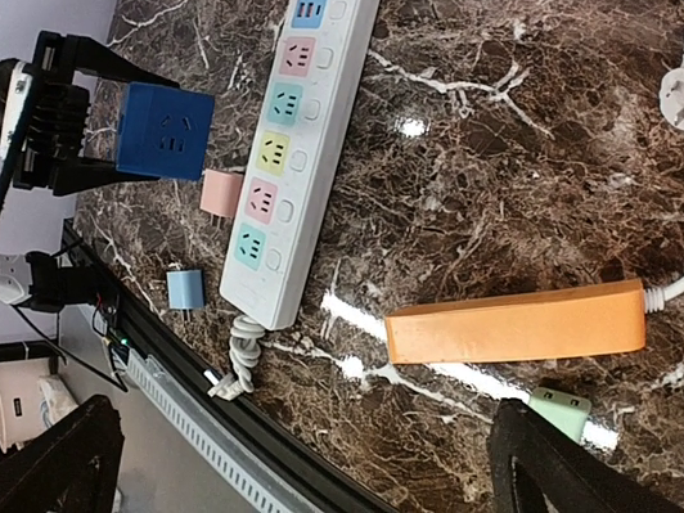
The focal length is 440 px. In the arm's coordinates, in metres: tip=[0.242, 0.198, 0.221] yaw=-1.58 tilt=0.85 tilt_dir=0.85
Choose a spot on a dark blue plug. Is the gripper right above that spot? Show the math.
Dark blue plug: at (165, 124)
Going straight down, the gripper lands at: (505, 316)
Error right in the picture ≈ -0.181 m
Error up in the picture ≈ 0.117 m
Picture right, in the arm's axes = (cos(yaw), sin(yaw)) = (cos(-1.58), sin(-1.58)) = (-0.009, -1.000)
Picture up, in the arm's axes = (-sin(yaw), cos(yaw)) = (1.000, -0.009)
Move = error right × picture right + error up × picture up = -0.181 × (-0.009, -1.000) + 0.117 × (1.000, -0.009) = (0.119, 0.180) m
Target = tip + move = (0.242, 0.198) + (0.119, 0.180) = (0.361, 0.378) m
Length of the move = √(0.119² + 0.180²) = 0.216 m
Lined up (within 0.02 m)? 0.216 ≥ 0.02, so no
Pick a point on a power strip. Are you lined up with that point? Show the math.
Power strip: at (331, 14)
Going straight down, the gripper lands at: (505, 316)
Error right in the picture ≈ -0.130 m
Error up in the picture ≈ 0.220 m
Picture right, in the arm's axes = (cos(yaw), sin(yaw)) = (cos(-1.58), sin(-1.58)) = (-0.009, -1.000)
Picture up, in the arm's axes = (-sin(yaw), cos(yaw)) = (1.000, -0.009)
Move = error right × picture right + error up × picture up = -0.130 × (-0.009, -1.000) + 0.220 × (1.000, -0.009) = (0.221, 0.128) m
Target = tip + move = (0.242, 0.198) + (0.221, 0.128) = (0.463, 0.326) m
Length of the move = √(0.221² + 0.128²) = 0.255 m
Lined up (within 0.02 m)? 0.255 ≥ 0.02, so no
